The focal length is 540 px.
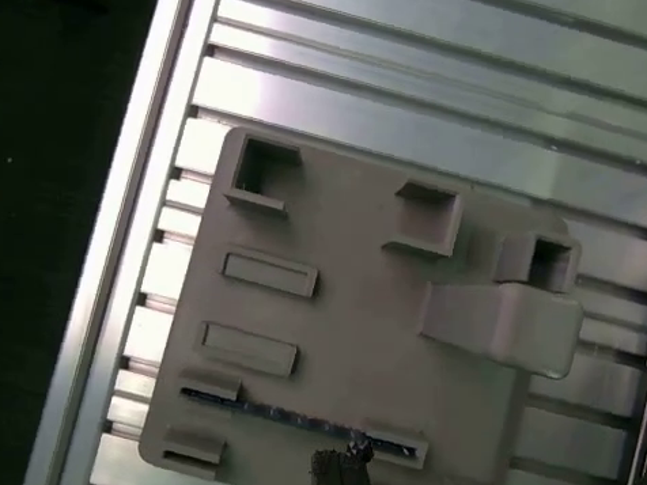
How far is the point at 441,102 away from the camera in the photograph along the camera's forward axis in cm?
34.2

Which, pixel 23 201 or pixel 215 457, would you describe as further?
pixel 23 201

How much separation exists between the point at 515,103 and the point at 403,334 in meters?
0.162

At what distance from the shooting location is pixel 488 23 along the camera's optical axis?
34.6 cm

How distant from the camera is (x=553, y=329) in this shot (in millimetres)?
187

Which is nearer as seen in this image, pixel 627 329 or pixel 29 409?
pixel 627 329

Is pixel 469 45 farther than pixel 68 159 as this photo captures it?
No

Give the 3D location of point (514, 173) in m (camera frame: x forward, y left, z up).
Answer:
(0.341, -0.119, 0.043)

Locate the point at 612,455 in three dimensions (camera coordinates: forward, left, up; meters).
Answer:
(0.333, -0.179, -0.133)

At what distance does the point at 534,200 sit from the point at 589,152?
4.7cm

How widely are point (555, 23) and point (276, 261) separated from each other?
0.234 m

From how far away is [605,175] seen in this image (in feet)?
1.129

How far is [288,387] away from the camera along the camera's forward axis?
1.037 ft

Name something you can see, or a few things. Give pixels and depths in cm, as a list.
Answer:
- grey holder (348, 296): 32.2 cm

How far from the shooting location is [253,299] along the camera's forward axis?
31.8cm

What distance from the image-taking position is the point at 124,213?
1.068 ft

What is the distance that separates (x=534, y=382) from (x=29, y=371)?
1.078 metres

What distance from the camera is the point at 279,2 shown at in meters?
0.342
